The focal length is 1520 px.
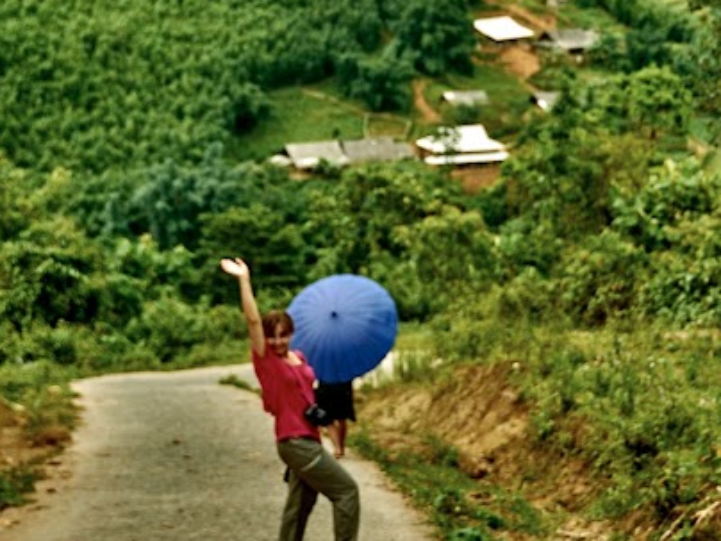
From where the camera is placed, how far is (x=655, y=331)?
686 inches

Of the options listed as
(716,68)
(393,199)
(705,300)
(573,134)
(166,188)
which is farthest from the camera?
(166,188)

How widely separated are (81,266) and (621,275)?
2726cm

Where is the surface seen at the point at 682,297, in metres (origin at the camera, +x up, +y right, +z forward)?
(-0.38, 4.62, 22.09)

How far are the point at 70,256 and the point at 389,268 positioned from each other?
531 inches

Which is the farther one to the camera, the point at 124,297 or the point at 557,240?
the point at 124,297

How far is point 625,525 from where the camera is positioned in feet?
37.8

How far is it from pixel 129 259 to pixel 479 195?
859 inches

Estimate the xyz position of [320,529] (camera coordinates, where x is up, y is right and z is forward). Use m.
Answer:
(-1.99, -0.31, 11.74)

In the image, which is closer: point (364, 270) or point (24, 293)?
point (24, 293)

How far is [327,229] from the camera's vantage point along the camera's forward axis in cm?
6435

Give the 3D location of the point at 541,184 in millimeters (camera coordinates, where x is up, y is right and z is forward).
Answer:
(2061, 4350, 36815)

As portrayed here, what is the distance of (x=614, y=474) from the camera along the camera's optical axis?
12.4m

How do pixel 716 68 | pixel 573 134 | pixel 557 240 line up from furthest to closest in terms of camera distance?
1. pixel 573 134
2. pixel 557 240
3. pixel 716 68

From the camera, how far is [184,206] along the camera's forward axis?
258 ft

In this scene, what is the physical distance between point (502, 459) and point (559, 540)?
3285 millimetres

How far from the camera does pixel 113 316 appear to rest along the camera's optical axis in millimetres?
47898

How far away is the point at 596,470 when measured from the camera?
1294cm

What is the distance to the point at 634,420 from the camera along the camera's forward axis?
12742mm

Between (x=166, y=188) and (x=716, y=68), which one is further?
(x=166, y=188)

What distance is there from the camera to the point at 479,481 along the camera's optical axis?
1472 cm

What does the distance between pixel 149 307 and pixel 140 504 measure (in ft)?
117

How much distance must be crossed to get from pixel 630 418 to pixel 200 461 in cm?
528
